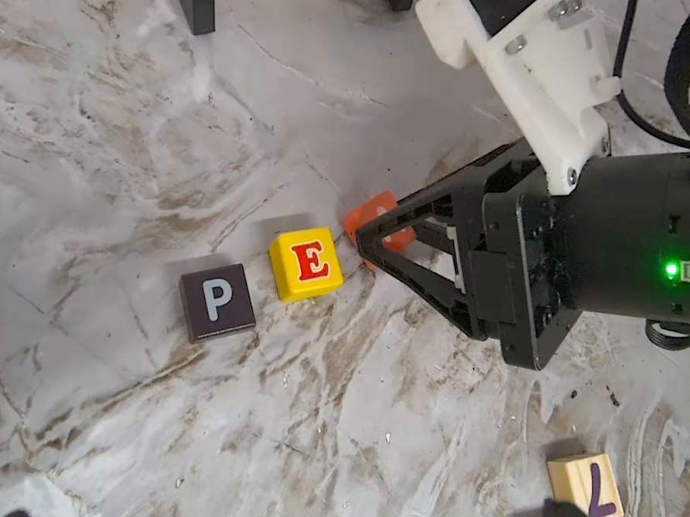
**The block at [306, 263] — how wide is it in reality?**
The block at [306, 263]: about 0.032 meters.

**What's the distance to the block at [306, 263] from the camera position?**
That's 0.256 meters.

